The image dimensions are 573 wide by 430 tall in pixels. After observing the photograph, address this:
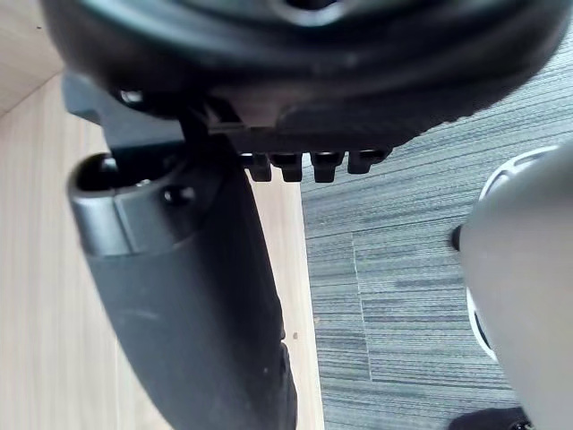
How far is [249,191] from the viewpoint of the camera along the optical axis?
0.074 meters

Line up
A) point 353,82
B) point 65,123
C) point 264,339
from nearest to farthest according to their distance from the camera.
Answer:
1. point 353,82
2. point 264,339
3. point 65,123

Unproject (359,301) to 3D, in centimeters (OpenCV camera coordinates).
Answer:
(14.6, 18.0, 58.5)

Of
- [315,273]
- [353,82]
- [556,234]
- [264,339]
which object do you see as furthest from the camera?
[315,273]

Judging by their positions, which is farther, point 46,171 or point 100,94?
point 46,171

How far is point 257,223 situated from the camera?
0.251 feet

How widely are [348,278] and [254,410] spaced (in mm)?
547

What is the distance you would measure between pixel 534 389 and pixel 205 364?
0.155 m

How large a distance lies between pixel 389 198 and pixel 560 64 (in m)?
0.382

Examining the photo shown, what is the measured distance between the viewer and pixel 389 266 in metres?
0.567

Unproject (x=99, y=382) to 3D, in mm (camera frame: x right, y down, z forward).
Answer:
(-169, 143, 233)

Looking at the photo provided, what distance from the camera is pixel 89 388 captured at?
0.779ft

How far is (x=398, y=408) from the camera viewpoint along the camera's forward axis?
1.748ft

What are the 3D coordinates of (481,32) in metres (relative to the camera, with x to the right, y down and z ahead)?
(0.028, -0.028, 0.040)

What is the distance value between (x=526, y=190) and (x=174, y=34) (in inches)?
6.29

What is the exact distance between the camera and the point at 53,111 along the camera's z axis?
1.027 ft

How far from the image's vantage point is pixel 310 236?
64.8 cm

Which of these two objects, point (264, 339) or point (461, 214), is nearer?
point (264, 339)

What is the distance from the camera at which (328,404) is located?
592mm

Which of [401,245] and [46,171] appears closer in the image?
[46,171]

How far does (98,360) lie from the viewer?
0.236m

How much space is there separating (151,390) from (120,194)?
0.173 ft

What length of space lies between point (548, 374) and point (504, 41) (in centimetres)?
14.6
